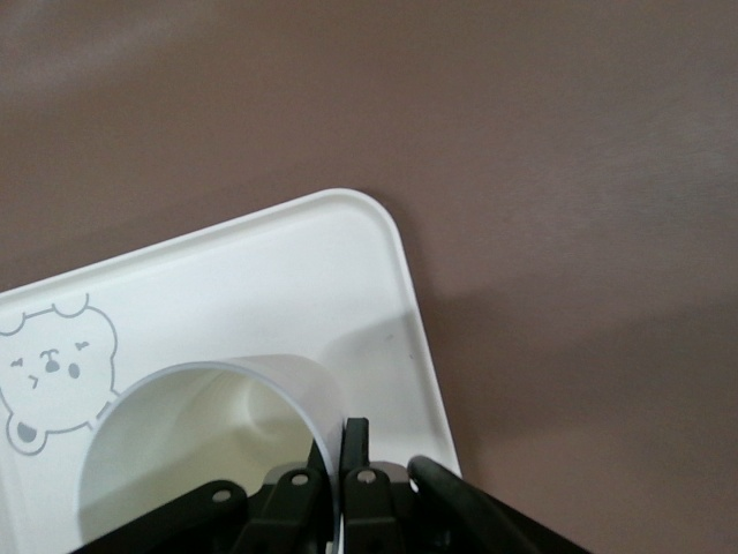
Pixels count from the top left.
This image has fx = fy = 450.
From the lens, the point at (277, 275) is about 9.6 inches away.
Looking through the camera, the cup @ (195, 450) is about 7.2 inches away.
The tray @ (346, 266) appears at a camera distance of 9.2 inches.
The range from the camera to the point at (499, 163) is 8.6 inches.
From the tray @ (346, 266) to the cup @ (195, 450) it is 4.3 inches.
